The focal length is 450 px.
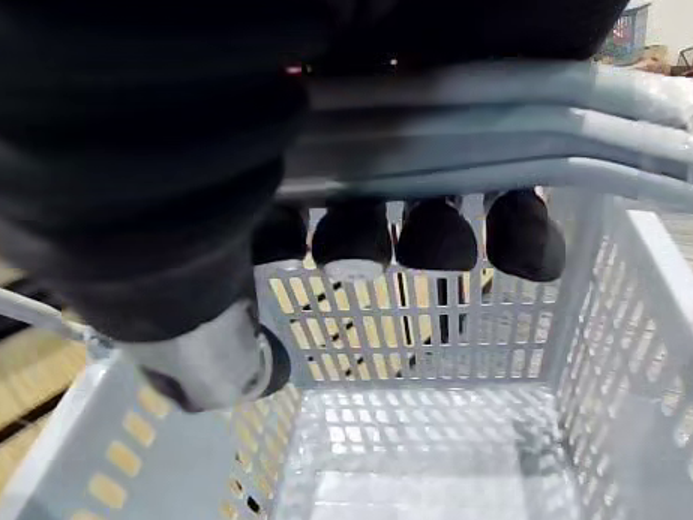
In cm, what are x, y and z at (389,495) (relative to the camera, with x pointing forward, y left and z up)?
(31.6, -3.0, -16.5)

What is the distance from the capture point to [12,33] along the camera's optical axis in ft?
0.135

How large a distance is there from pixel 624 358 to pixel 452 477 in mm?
165

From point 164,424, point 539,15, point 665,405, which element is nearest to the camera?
point 539,15

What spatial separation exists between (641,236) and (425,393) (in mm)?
221

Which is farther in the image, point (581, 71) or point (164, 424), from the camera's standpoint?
point (164, 424)

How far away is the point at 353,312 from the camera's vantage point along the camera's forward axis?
335mm

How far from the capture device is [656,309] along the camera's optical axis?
170 millimetres

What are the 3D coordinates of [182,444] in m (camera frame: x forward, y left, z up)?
(0.235, 0.084, -0.095)

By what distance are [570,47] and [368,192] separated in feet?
0.128

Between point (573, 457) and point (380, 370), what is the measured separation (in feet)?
0.484

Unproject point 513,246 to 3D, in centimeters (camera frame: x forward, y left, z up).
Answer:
(10.9, -4.1, 0.3)

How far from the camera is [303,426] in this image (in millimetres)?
363

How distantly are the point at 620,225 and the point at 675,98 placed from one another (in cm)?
16.3

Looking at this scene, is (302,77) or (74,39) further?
(302,77)

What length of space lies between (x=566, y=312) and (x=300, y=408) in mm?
217

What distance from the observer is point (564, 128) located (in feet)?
0.225

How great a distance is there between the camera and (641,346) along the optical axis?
7.21 inches

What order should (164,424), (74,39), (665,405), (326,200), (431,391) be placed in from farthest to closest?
1. (431,391)
2. (164,424)
3. (665,405)
4. (326,200)
5. (74,39)

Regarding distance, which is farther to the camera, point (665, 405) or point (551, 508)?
point (551, 508)

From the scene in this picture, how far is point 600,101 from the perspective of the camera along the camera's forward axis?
0.222 ft

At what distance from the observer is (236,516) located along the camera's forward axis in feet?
0.889

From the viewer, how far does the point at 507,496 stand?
299 mm
